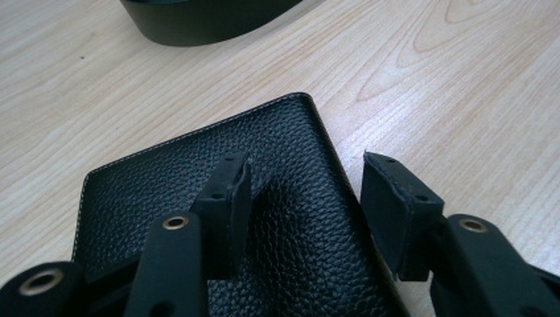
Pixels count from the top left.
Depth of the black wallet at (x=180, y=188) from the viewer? 0.11 m
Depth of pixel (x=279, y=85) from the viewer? 0.16 m
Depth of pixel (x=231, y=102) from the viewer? 0.16 m
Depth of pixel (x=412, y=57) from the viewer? 0.15 m
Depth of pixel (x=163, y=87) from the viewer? 0.18 m
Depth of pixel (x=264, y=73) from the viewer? 0.17 m
